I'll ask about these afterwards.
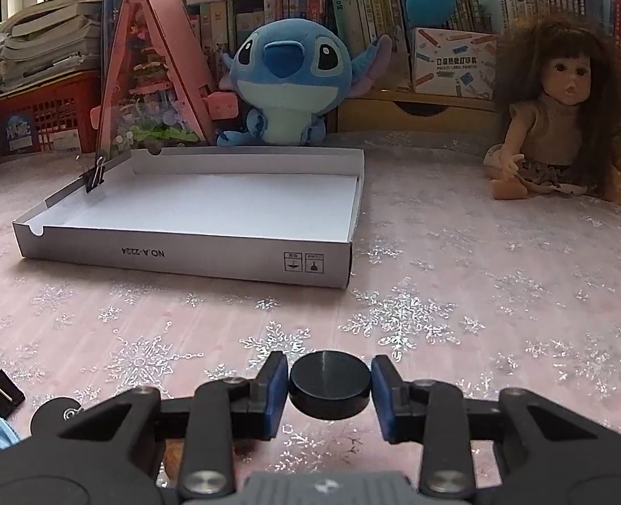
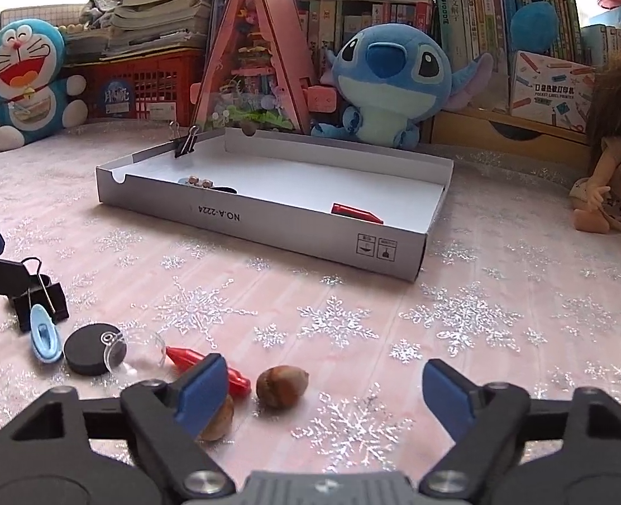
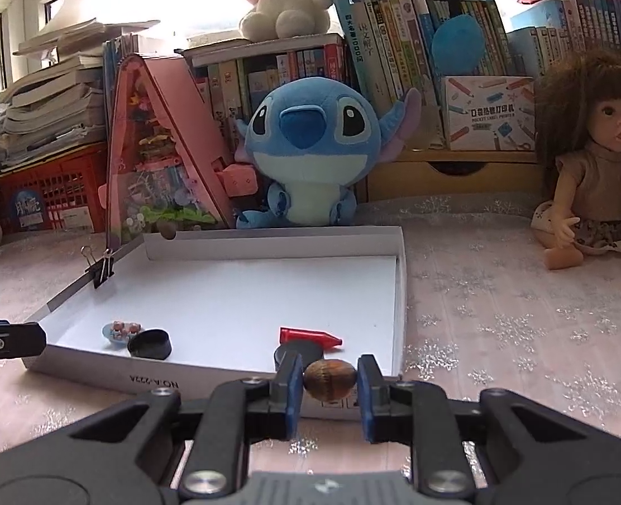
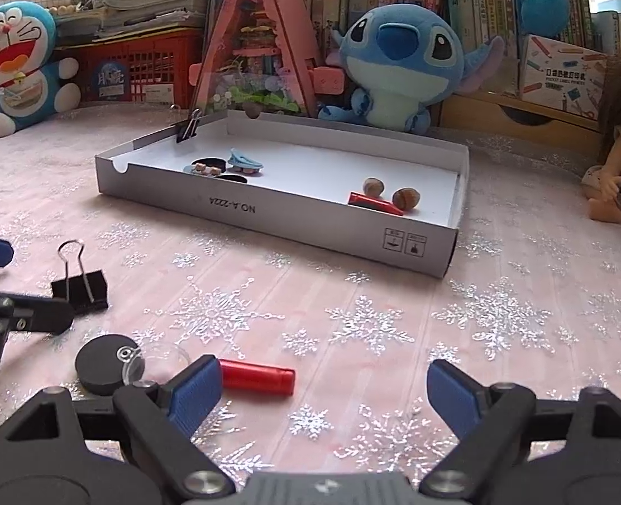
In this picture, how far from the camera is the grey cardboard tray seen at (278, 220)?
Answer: Somewhere near 28 cm.
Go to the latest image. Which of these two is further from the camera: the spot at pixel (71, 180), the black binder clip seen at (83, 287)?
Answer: The spot at pixel (71, 180) is farther.
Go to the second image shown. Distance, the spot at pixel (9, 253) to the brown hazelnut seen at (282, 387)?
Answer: The distance is about 26 cm.
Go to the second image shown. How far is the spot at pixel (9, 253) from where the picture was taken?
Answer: Looks like 27 cm.
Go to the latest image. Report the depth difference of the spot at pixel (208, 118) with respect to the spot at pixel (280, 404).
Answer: The spot at pixel (208, 118) is farther by 30 cm.
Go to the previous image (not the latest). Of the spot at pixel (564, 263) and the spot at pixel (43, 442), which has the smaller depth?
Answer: The spot at pixel (43, 442) is closer to the camera.
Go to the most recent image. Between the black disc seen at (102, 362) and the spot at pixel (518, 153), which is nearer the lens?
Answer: The black disc seen at (102, 362) is closer.
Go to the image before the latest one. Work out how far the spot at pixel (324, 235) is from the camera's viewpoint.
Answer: That's 42 cm.
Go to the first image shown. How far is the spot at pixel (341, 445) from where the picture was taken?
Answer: About 18 cm.
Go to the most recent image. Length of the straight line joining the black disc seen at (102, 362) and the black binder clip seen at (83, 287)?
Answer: roughly 6 cm
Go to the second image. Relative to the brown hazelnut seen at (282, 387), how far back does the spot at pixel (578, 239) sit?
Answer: It's 18 cm deeper.
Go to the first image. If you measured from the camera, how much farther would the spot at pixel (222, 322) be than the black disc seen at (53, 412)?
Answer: That's about 8 cm.
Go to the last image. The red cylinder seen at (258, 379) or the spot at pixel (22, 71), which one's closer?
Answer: It's the red cylinder seen at (258, 379).
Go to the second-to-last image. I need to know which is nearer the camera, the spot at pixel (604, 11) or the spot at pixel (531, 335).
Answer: The spot at pixel (531, 335) is in front.
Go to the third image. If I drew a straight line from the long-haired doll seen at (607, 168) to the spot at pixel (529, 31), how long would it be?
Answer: Close to 21 cm.
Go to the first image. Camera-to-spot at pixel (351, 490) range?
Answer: Somewhere near 5 cm.
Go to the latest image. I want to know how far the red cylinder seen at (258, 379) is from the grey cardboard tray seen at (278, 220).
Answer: Somewhere around 13 cm.
